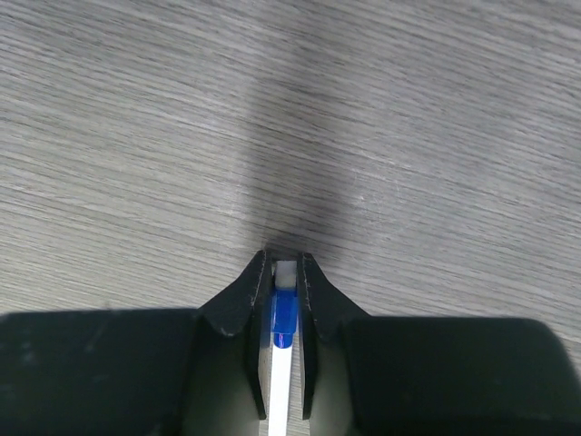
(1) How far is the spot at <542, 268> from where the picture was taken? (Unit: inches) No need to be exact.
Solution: about 6 in
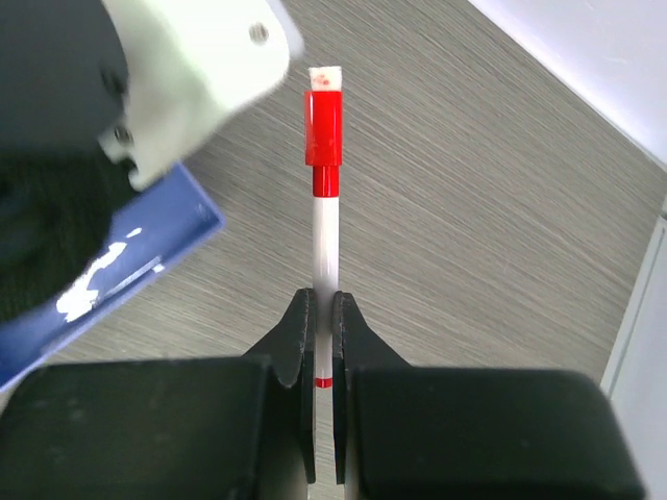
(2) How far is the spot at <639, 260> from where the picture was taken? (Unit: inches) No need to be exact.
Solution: about 18 in
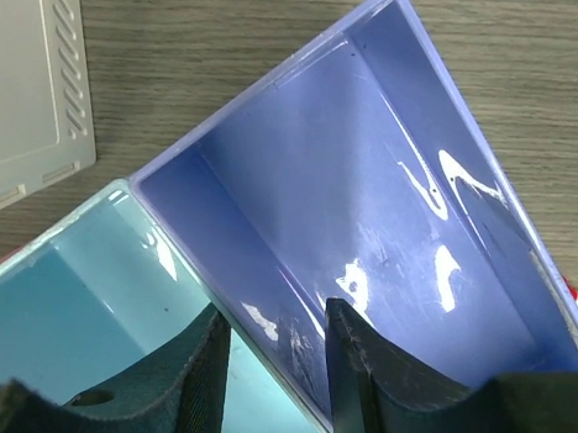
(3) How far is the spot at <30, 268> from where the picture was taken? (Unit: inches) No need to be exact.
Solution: about 7 in
